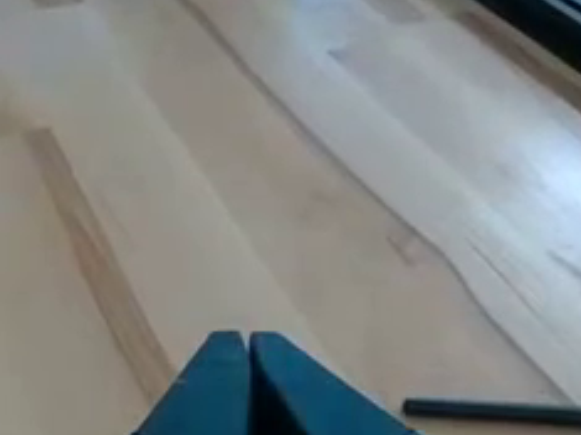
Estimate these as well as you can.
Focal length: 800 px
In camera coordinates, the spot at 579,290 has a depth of 268 millimetres.
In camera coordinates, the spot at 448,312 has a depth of 255 millimetres.
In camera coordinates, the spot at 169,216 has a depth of 275 millimetres.
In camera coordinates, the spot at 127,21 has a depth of 376 millimetres.
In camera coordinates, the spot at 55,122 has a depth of 310 millimetres.
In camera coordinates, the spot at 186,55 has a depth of 357 millimetres.
